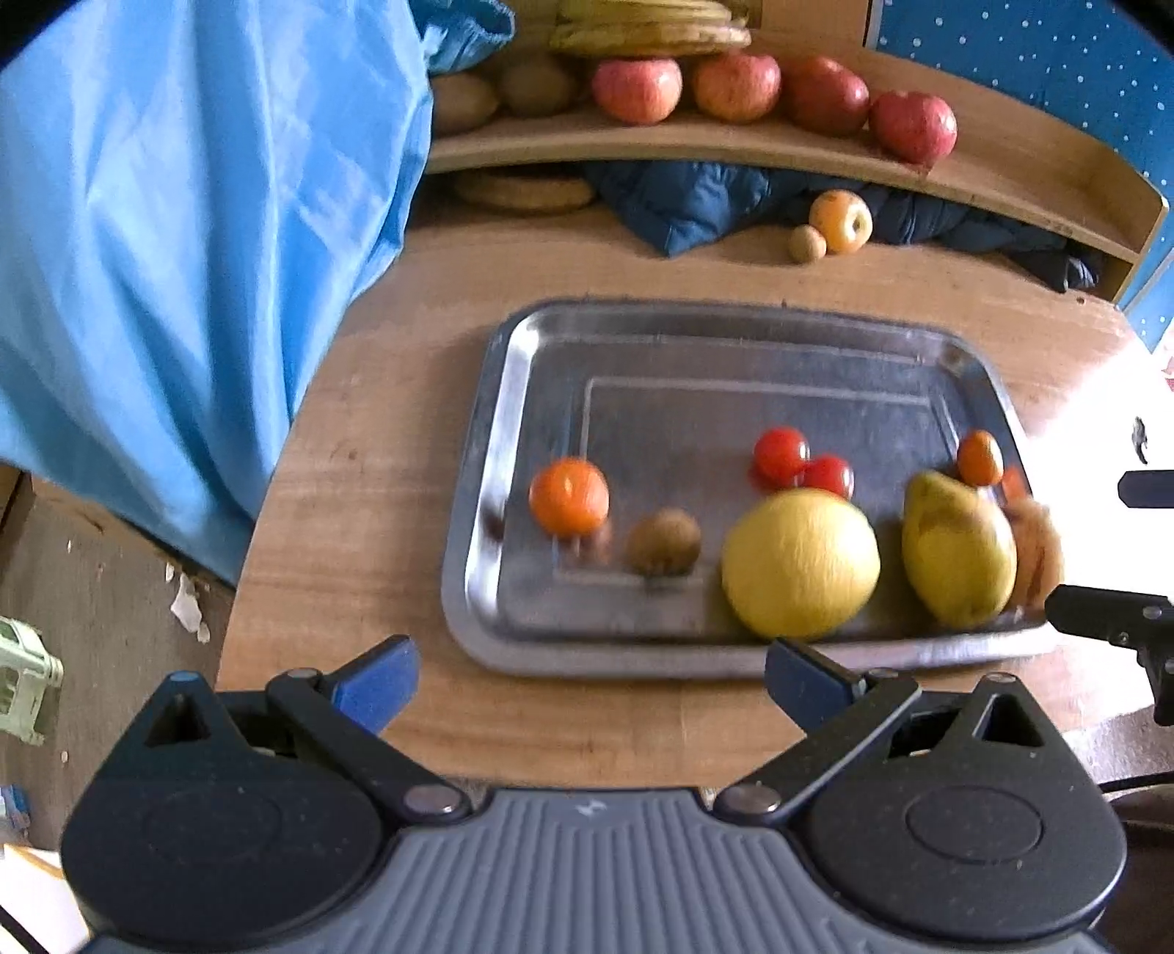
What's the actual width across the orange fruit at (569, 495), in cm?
3.3

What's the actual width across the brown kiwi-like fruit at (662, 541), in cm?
3.0

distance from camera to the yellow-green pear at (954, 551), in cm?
17.5

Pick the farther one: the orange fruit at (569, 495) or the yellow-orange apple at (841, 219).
yellow-orange apple

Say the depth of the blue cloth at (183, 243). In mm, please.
196

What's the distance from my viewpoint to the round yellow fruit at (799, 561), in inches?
6.9

